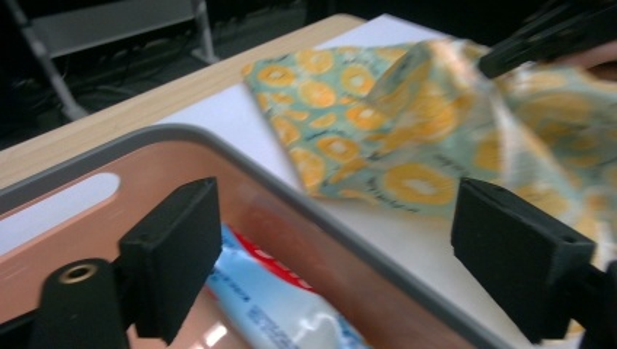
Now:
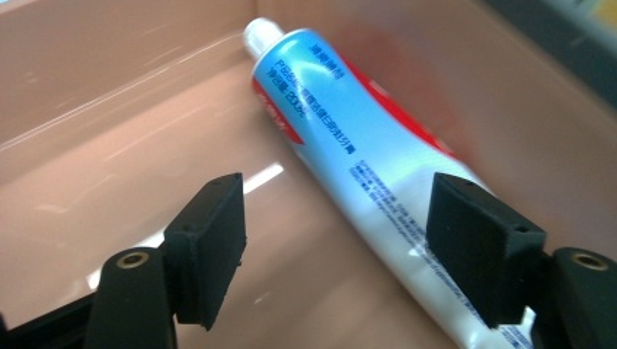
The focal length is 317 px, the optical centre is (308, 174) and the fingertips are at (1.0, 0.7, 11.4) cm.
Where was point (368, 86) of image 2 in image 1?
[255, 254]
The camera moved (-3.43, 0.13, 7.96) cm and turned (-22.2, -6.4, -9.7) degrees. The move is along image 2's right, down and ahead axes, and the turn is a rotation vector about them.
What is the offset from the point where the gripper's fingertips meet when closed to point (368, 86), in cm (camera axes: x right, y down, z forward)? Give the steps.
Match in image 1: (255, 254)
Lens distortion: small
Corrected for the turn = (255, 254) rotated by (22.2, 6.4, 9.7) degrees = (290, 123)
Parallax in x = 290 - 368 = -78 px
Pixels from centre = 290 - 308 = -18 px
Depth = (focal length * move right - pixels from centre * move ahead) / parallax = (317 * (-3.43) - (-18) * 7.96) / (-78) = (-1087.31 - (-143.28)) / (-78) = -944.03 / (-78) = 12.1 cm
Right of the camera = (x - centre x) * depth / focal length = (368 - 308) * 12.1 / 317 = 2.3 cm
Down from the camera = (y - centre y) * depth / focal length = (86 - 174) * 12.1 / 317 = -3.4 cm
From the fingertips = (right, down, depth) - fingertips = (2.3, -3.4, 12.1) - (1.0, 0.7, 11.4) = (1.3, -4.1, 0.7) cm
Between the fingers? no
